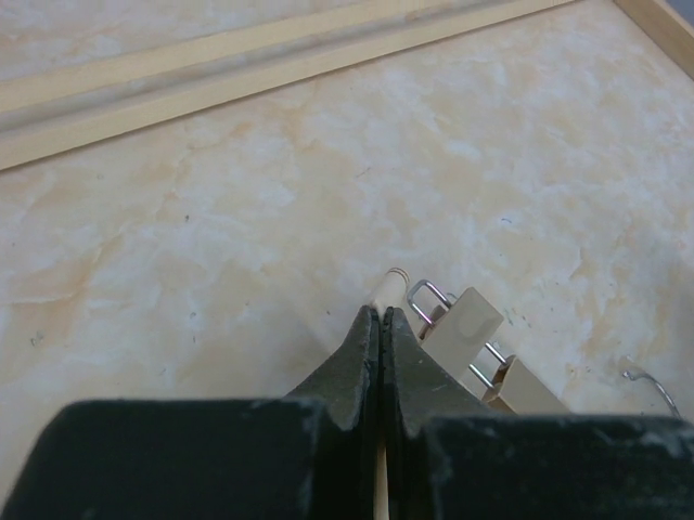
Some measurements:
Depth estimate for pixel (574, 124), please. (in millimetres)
339

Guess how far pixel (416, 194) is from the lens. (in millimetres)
287

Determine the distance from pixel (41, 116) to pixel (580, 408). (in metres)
0.322

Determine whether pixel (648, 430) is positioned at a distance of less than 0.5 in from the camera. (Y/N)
N.

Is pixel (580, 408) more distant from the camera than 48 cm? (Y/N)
N.

